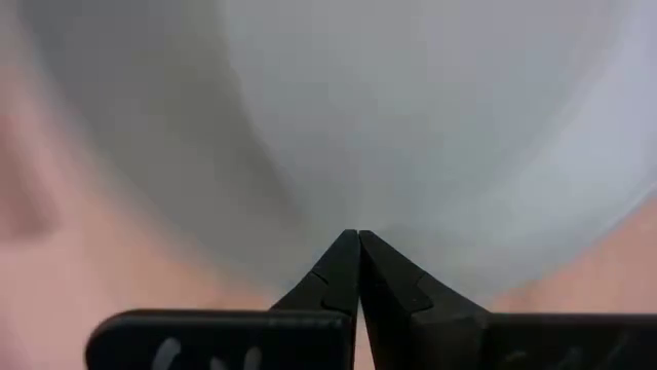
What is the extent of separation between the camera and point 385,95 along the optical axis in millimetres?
113

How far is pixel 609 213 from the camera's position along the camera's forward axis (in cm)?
12.9

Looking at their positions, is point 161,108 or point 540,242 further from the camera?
point 540,242

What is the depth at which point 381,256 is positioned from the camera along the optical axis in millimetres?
83

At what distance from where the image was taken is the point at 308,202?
0.119m

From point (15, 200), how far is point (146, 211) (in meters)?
0.039

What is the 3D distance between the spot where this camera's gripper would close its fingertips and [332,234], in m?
0.016

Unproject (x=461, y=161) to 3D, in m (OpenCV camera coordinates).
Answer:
(0.048, -0.009, 0.122)

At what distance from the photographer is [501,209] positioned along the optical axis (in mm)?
126

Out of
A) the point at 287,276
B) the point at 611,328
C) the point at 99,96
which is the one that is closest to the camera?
the point at 611,328

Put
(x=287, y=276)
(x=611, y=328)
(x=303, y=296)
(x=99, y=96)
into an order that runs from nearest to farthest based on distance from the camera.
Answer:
(x=611, y=328) < (x=303, y=296) < (x=99, y=96) < (x=287, y=276)

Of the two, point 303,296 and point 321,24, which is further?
point 321,24

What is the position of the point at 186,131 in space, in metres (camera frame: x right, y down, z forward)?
(-0.047, -0.018, 0.107)

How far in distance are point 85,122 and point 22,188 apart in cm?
3.0

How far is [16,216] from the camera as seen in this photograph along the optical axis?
0.347 ft

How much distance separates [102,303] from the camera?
0.116 m

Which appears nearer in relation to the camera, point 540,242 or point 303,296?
point 303,296

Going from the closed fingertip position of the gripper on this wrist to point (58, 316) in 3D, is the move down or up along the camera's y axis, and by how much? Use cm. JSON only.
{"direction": "down", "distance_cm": 2.5}

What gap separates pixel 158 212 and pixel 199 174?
1.9cm

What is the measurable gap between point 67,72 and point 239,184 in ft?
0.198

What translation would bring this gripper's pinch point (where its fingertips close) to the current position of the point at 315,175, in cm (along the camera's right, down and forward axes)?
(-1.6, -2.3, 0.7)

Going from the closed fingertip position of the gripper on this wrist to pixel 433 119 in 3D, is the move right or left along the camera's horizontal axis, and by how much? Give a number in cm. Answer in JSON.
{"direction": "right", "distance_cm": 2.6}

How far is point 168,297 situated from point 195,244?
0.023m

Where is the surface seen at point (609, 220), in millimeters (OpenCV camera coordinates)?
(110, 13, 129)

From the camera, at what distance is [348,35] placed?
0.107 m

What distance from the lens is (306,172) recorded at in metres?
0.116

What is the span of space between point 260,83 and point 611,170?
0.438 ft
